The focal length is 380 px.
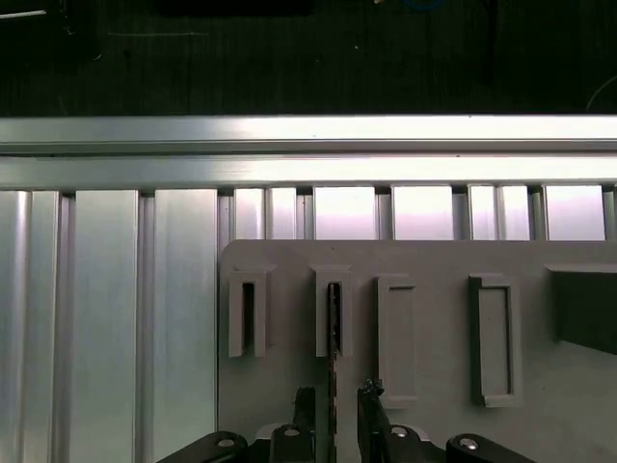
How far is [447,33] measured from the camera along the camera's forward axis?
3.365ft

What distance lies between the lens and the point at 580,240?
0.190m

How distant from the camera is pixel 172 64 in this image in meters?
1.003

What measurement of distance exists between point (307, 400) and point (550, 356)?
0.127 metres

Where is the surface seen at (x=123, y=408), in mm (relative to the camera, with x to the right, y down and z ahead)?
(-88, 83, 182)

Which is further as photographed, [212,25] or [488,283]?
[212,25]

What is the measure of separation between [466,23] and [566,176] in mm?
1040

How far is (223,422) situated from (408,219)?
0.132 meters

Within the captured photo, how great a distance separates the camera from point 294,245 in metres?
0.184

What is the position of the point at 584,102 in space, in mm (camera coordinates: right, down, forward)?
(747, -361, 1016)

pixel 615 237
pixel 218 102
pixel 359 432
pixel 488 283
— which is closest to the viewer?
pixel 359 432

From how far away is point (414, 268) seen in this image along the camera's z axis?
0.605 ft

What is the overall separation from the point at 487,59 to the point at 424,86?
0.624ft

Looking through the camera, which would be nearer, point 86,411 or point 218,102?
point 86,411

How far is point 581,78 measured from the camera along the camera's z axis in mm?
1019

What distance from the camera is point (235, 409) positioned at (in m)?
0.179

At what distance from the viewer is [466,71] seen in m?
1.016

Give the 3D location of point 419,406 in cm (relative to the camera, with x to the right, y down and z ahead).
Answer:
(5.4, 8.1, 18.1)

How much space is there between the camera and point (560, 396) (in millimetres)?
183

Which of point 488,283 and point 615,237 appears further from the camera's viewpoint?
point 615,237

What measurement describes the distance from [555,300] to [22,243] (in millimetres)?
261

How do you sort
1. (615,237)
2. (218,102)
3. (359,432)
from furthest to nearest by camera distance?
(218,102)
(615,237)
(359,432)

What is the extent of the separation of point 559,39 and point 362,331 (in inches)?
47.93
